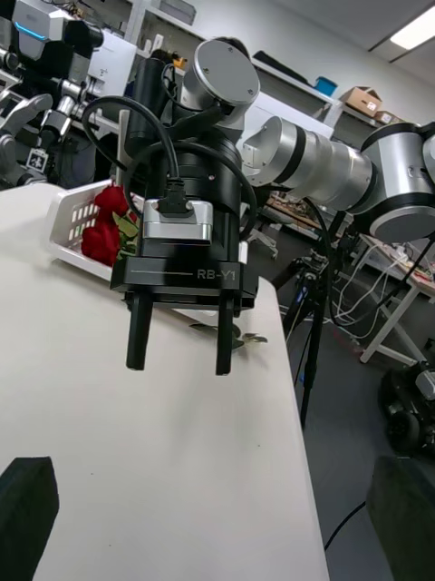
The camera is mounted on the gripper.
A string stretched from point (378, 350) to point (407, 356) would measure 0.4 m.
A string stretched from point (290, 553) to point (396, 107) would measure 6.1 m.
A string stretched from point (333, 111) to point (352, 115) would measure 0.3 m.
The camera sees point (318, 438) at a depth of 1.8 m.
